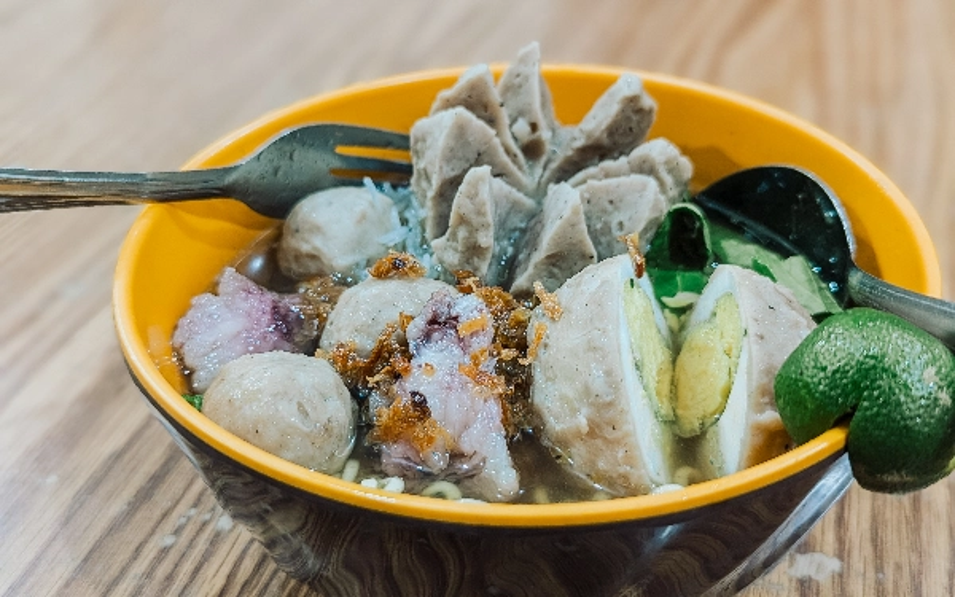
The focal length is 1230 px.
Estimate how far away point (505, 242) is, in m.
0.337
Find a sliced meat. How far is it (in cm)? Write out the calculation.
Pixel: (449, 403)
Opposite edges: (443, 293), (465, 494)
Apparent size = sqrt((465 - 443)^2 + (494 - 293)^2) = 202 px
Real size ≈ 4.6 cm
Depth = focal length * real size / apparent size = 1230 * 4.6 / 202 = 28.0 cm
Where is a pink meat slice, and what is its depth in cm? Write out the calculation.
Pixel: (237, 327)
Opposite edges: (174, 346), (301, 308)
Apparent size = sqrt((301 - 174)^2 + (346 - 308)^2) = 133 px
Real size ≈ 3.4 cm
Depth = focal length * real size / apparent size = 1230 * 3.4 / 133 = 31.4 cm
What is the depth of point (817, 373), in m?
0.249
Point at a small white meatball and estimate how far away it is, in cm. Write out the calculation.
Pixel: (285, 408)
Opposite edges: (215, 378), (354, 437)
Apparent size = sqrt((354 - 215)^2 + (437 - 378)^2) = 151 px
Real size ≈ 3.4 cm
Depth = focal length * real size / apparent size = 1230 * 3.4 / 151 = 27.7 cm
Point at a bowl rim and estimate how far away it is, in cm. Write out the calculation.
Pixel: (470, 510)
Opposite edges: (126, 357), (935, 293)
Apparent size = sqrt((935 - 126)^2 + (357 - 293)^2) = 812 px
Real size ≈ 15.6 cm
Depth = focal length * real size / apparent size = 1230 * 15.6 / 812 = 23.6 cm
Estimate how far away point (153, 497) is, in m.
0.323
